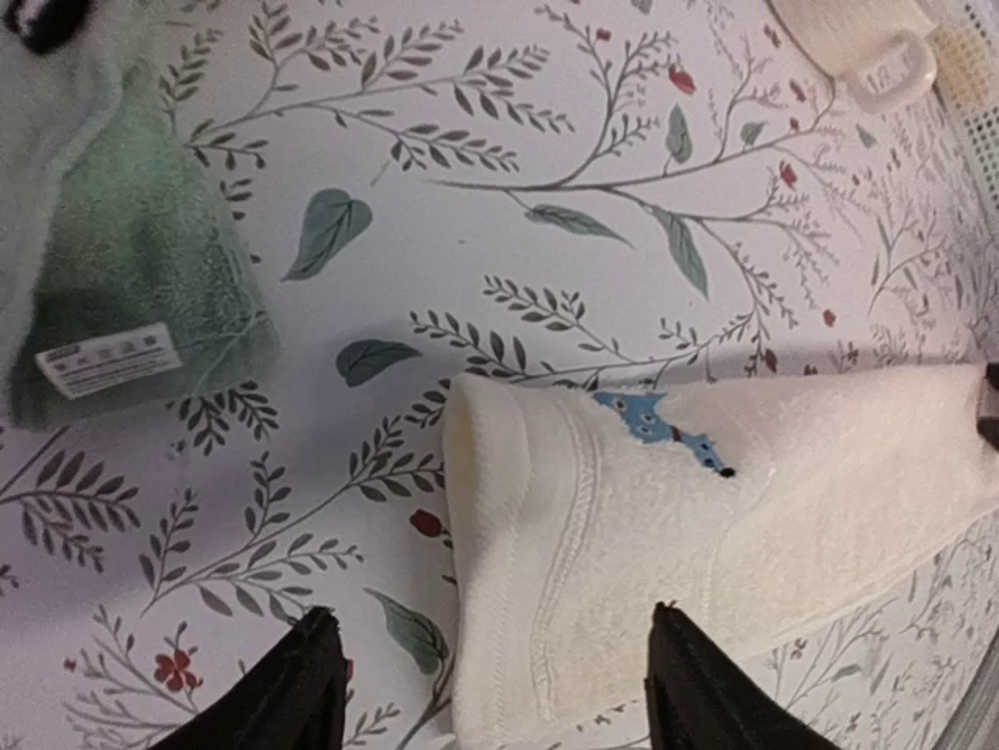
in gripper-cam coordinates, is the green towel at (144, 250) an up move or a down move? -> up
Looking down the gripper's axis, how far ahead of the tips is the green towel at (144, 250)? -> roughly 0.051m
Please say if the green towel at (144, 250) is on the left or right of the tool. -> left
How far away along the pointing direction is the mug at (845, 35) from the gripper fingertips? -> roughly 0.232m
The mug at (845, 35): how far above or below the gripper axis, as the wrist camera sees it? -> 0.169m up
Left/right offset of the mug at (845, 35) with respect to the end effector? -> 0.211m right
